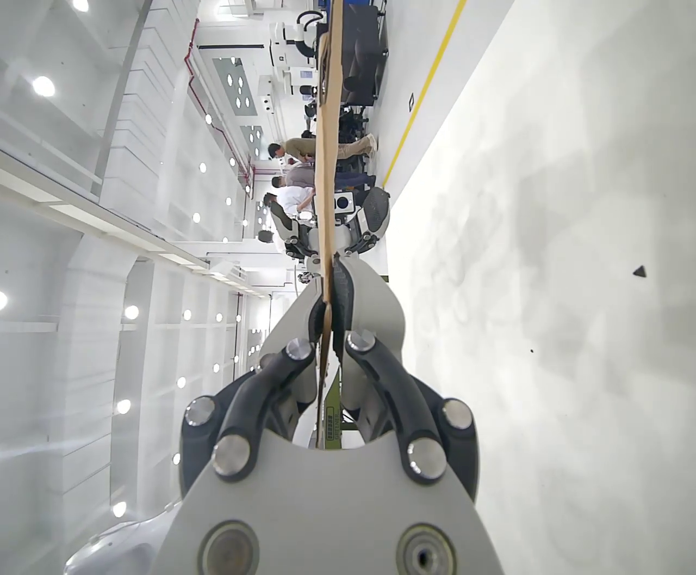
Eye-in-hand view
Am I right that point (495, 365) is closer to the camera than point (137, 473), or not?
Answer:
Yes.
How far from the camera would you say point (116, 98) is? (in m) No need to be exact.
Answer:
3.8 m.
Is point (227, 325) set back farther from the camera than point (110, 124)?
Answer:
Yes.
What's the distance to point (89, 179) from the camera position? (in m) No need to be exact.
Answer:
3.6 m.
